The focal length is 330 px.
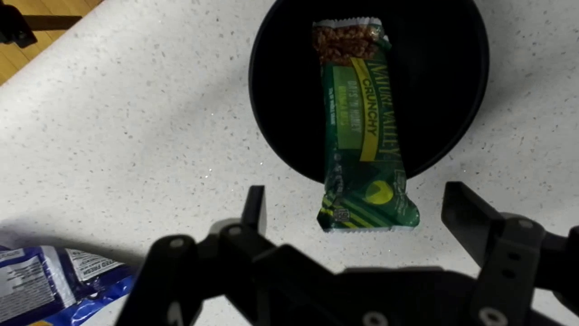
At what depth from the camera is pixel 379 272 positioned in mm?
94

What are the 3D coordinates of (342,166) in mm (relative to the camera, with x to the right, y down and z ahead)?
(26, 4, 173)

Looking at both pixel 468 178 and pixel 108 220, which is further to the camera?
pixel 108 220

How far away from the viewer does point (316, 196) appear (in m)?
0.27

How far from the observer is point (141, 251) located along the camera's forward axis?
0.30 meters

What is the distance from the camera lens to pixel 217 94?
23.8 cm

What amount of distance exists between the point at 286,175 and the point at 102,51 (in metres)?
0.16

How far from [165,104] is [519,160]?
0.886 feet

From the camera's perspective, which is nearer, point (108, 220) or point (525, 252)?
point (525, 252)

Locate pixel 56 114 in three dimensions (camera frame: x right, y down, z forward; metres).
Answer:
(-0.177, -0.034, 0.247)

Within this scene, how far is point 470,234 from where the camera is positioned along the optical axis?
5.30 inches

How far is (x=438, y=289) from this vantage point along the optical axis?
0.09m

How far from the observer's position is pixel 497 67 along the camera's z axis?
0.23 meters

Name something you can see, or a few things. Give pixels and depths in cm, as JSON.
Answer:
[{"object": "black bowl", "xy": [443, 90], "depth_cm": 19.5}, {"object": "green packet", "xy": [362, 126], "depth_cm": 18.1}]

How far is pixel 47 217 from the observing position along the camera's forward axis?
288 mm

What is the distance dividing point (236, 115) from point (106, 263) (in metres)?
0.17

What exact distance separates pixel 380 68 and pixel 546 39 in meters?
0.12

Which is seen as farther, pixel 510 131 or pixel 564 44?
pixel 510 131
